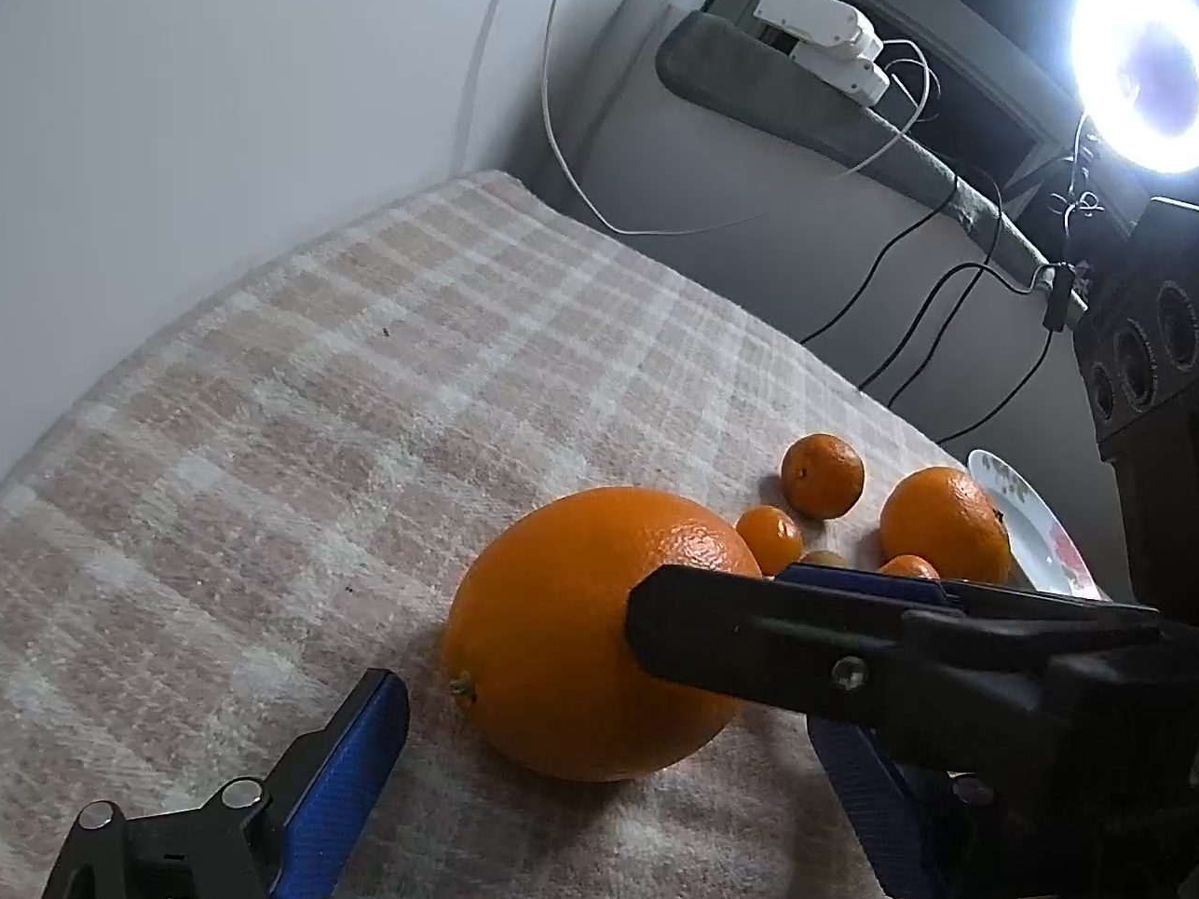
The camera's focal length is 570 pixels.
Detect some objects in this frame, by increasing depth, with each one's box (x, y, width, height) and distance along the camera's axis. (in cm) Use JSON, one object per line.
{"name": "orange fruit", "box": [443, 487, 316, 295], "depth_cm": 10.0}
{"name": "orange fruit", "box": [880, 467, 132, 117], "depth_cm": 22.7}
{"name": "orange fruit", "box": [781, 433, 84, 87], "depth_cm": 23.8}
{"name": "white floral plate", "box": [967, 449, 137, 151], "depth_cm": 36.0}

